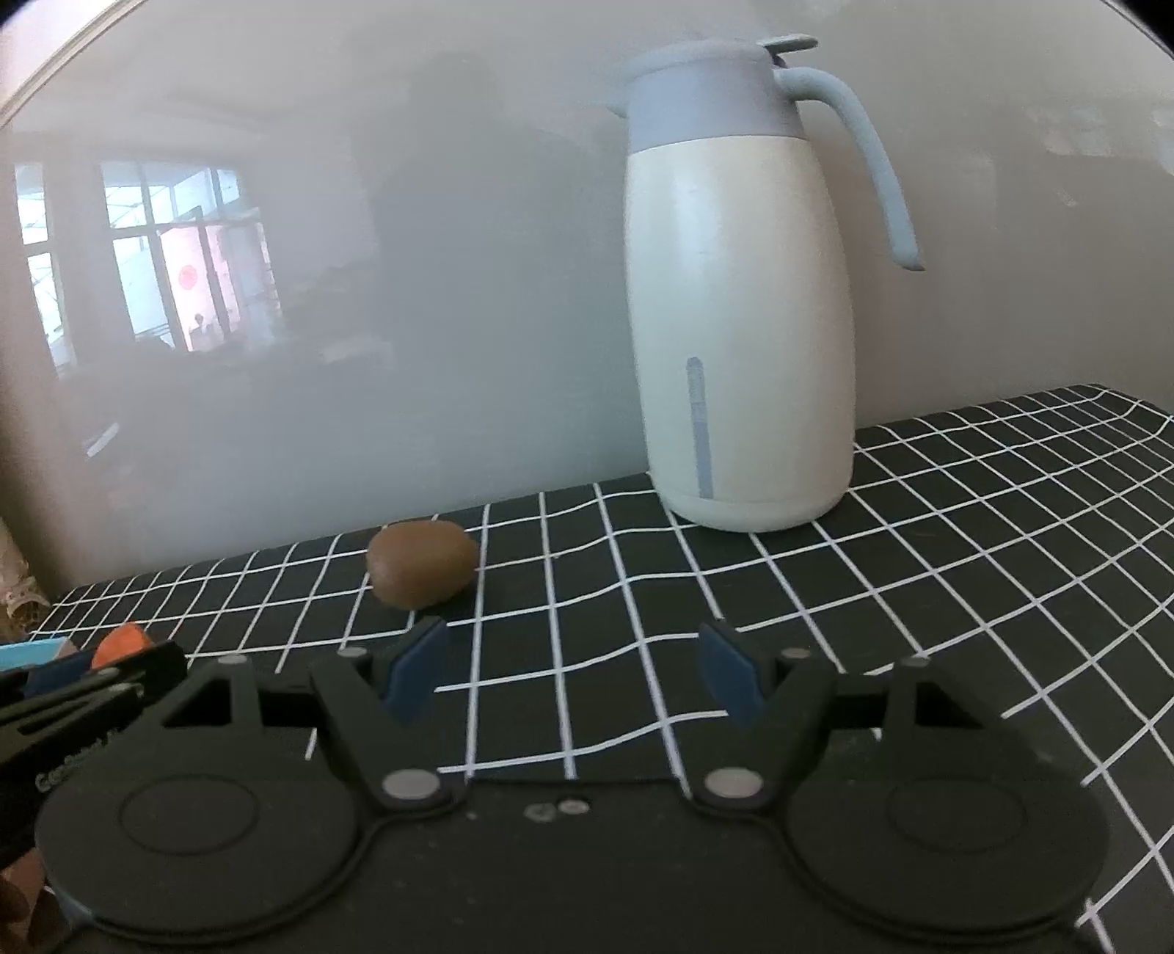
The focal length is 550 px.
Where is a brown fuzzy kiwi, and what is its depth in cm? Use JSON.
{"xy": [422, 565], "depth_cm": 27.2}
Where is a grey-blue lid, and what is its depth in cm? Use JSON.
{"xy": [715, 100], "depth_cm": 20.1}
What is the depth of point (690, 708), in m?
0.20
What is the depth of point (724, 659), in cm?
10.8
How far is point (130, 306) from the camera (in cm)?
32.1
